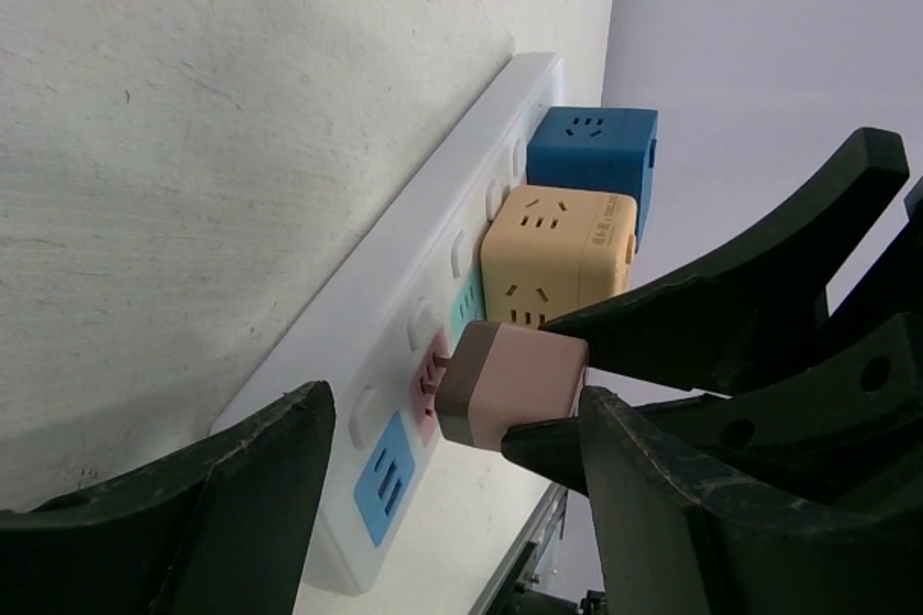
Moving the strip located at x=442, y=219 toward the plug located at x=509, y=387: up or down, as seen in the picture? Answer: Down
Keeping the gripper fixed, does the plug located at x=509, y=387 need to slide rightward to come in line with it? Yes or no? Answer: No
